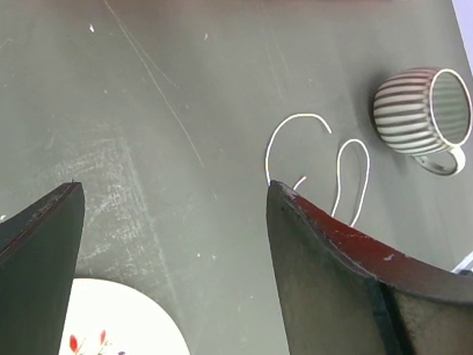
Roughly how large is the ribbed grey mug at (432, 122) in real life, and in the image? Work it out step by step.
Actual size ≈ 11.0 cm
Endpoints: (375, 122), (472, 122)
Size in the image = 472 - 375 = 97 px
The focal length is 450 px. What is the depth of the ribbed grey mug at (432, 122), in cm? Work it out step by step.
Distance = focal length × actual size / size in the image = 450 × 11.0 / 97 = 51.0 cm
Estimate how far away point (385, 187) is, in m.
0.539
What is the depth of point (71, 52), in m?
0.352
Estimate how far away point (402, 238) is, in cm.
54.7
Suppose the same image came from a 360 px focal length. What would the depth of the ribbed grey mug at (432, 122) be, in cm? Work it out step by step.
Distance = focal length × actual size / size in the image = 360 × 11.0 / 97 = 40.8 cm
